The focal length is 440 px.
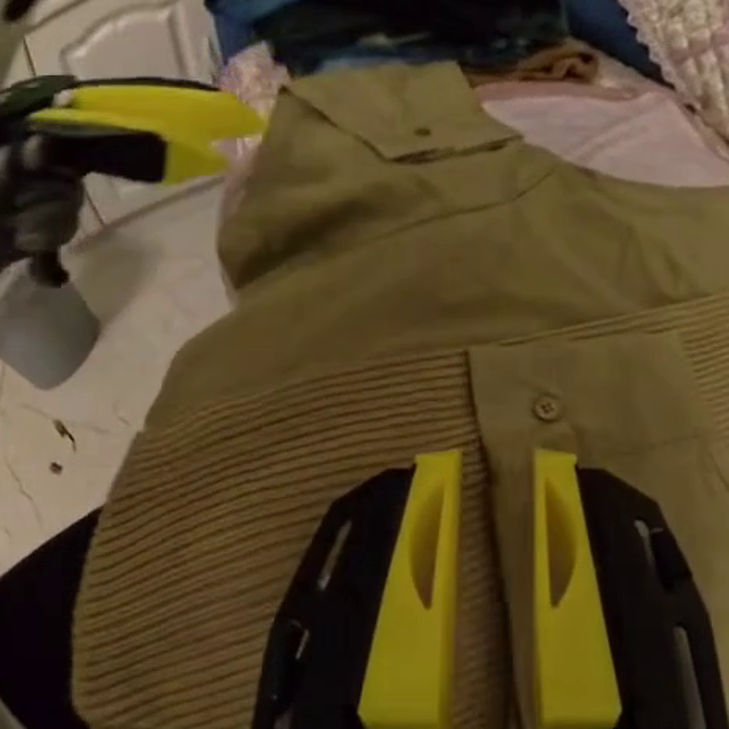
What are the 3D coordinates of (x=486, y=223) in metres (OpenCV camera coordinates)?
(0.092, -0.117, 0.347)

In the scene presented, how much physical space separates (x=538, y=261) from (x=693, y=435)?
17.4 cm

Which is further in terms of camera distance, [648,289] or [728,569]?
[648,289]

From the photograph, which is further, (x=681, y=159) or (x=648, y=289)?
(x=681, y=159)

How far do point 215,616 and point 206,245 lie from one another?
4.524 ft

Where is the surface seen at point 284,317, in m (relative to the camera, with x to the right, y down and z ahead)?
(-0.057, -0.034, 0.321)

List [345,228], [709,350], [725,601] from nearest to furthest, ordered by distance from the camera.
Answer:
[725,601] < [709,350] < [345,228]

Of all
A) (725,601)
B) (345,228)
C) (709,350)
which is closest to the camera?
(725,601)

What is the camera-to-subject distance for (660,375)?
0.26m

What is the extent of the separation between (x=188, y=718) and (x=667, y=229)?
1.643 ft

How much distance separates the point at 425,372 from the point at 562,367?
0.09 m

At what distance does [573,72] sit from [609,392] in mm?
588

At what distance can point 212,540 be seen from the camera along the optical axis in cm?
21.5

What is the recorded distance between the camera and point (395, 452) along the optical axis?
0.802ft

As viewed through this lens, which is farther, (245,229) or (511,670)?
(245,229)

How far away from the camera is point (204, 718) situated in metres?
0.18

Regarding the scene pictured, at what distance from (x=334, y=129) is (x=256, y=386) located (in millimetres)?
346

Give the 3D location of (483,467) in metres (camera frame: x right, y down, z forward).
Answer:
(0.066, 0.058, 0.239)

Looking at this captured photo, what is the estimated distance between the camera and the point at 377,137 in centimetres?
46.0

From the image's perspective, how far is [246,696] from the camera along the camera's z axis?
182 mm

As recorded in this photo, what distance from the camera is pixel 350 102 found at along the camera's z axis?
515mm

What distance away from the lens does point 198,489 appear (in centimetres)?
23.2

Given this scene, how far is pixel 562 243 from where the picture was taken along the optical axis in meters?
0.33
